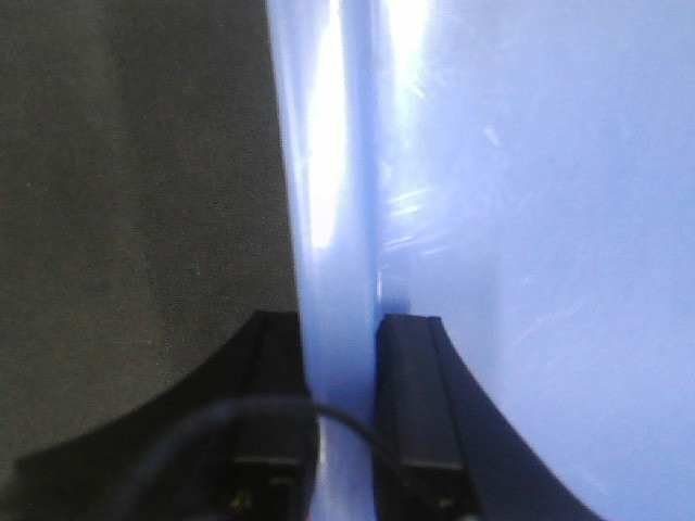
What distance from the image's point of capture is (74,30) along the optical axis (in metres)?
0.286

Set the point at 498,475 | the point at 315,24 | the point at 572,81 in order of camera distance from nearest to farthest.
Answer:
the point at 498,475, the point at 315,24, the point at 572,81

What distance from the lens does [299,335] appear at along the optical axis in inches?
4.02

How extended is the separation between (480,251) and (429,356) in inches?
2.22

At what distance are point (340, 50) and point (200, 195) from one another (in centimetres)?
19.1

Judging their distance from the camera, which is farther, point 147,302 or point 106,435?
point 147,302

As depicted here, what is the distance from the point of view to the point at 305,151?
105 millimetres

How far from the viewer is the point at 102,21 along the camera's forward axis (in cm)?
28.5

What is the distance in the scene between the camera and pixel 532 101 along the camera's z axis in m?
0.135

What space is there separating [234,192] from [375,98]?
0.514 feet

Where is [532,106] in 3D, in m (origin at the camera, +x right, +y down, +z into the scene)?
(0.050, -0.032, 0.135)

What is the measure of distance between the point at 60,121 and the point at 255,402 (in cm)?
26.4

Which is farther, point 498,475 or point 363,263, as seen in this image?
point 363,263

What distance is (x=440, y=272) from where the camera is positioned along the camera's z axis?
149 mm

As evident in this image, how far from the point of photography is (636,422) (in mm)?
157

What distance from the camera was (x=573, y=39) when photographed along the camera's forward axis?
5.25 inches

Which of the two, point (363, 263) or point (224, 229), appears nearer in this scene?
point (363, 263)

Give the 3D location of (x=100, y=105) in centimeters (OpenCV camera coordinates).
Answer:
(-12.5, -7.0, 29.0)

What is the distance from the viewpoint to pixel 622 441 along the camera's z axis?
0.160 m

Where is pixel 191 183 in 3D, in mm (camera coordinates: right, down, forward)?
(-76, -28, 290)

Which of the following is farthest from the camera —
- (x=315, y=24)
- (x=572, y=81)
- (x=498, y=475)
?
(x=572, y=81)

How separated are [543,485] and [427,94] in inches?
3.73

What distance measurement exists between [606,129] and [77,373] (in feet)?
0.929
